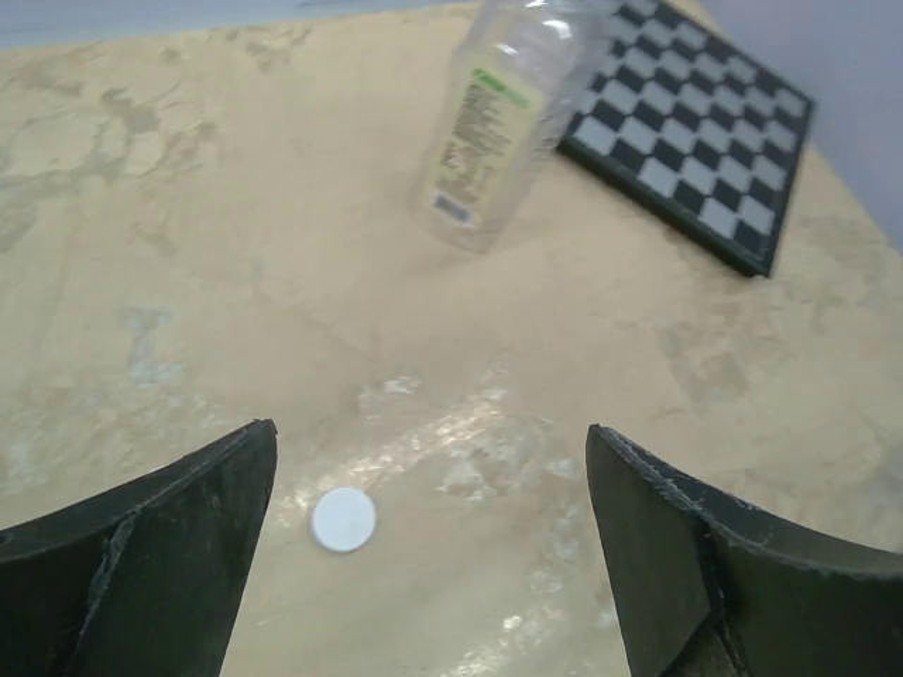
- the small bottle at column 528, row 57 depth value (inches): 12
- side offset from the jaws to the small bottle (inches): right by 2
